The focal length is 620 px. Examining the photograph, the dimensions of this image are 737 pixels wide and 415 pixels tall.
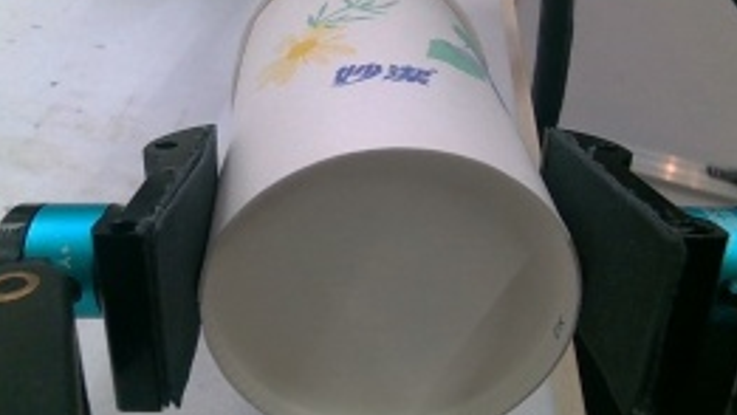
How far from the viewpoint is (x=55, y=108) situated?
9.13 inches

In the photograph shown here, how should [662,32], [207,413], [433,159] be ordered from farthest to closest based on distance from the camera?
1. [662,32]
2. [207,413]
3. [433,159]

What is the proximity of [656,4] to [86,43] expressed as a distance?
2050mm

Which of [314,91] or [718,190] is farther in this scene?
[718,190]

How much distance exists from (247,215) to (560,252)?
0.039m

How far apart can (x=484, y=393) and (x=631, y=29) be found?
1.928 meters

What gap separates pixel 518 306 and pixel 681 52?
192.8cm

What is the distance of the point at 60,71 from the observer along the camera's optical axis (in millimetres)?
248

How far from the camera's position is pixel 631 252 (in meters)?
0.074

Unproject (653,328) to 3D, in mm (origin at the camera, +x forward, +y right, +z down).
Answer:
(71, 31, 13)

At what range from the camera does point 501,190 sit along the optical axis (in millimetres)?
76

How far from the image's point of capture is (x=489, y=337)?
0.086 m

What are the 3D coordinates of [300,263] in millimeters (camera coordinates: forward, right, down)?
(77, -9, 7)

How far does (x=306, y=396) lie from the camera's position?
3.49 inches

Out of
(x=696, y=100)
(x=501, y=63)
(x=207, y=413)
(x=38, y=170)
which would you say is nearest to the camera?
(x=207, y=413)

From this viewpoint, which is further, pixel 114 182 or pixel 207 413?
pixel 114 182

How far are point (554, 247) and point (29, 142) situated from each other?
0.206m

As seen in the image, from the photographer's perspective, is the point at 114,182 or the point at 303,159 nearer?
the point at 303,159

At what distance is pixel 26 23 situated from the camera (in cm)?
26.6

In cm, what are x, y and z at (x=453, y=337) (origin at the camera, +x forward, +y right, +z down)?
(8.5, 1.1, 1.7)

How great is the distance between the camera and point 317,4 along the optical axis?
112 mm

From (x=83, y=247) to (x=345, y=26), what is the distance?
0.182 ft

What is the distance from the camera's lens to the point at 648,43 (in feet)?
5.747
